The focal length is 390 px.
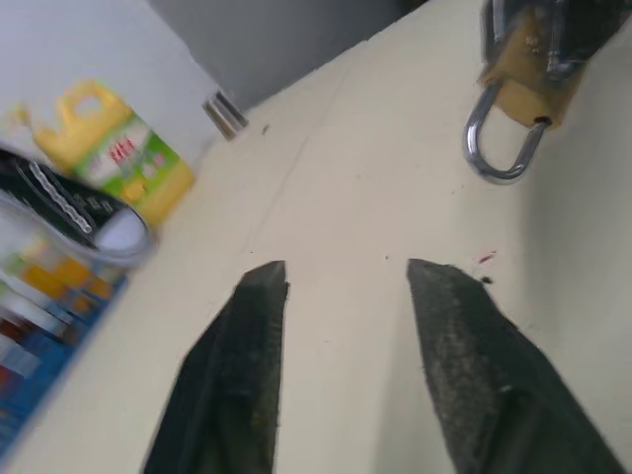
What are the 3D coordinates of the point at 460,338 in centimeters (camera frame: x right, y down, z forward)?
(2.6, 1.8, 6.9)

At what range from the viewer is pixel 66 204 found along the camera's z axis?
1.904ft

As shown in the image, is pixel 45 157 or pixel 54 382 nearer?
pixel 54 382

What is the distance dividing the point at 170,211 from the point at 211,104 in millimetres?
241

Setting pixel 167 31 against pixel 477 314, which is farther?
pixel 167 31

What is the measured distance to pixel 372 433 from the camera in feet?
0.506

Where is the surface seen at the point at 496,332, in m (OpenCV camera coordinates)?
(0.032, 0.016, 0.067)

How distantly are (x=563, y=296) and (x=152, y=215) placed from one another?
2.148ft

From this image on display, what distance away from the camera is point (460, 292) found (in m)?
0.076

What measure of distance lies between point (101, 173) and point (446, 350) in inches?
27.30

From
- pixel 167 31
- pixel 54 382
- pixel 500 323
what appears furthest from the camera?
pixel 167 31

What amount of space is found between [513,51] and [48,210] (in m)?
0.633

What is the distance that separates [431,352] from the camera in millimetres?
82

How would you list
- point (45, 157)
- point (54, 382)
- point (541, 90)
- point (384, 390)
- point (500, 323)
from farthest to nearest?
point (45, 157) → point (54, 382) → point (384, 390) → point (541, 90) → point (500, 323)

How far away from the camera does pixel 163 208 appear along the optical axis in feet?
2.235

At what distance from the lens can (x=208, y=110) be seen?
773mm

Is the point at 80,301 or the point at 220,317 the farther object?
the point at 80,301

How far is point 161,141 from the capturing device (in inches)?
27.42

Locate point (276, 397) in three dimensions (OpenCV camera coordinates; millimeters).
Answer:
(-7, 31, 76)

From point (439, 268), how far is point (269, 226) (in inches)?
11.23

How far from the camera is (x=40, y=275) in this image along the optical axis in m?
0.543

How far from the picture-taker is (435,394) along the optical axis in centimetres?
7.9

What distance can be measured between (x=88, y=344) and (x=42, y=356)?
64 mm
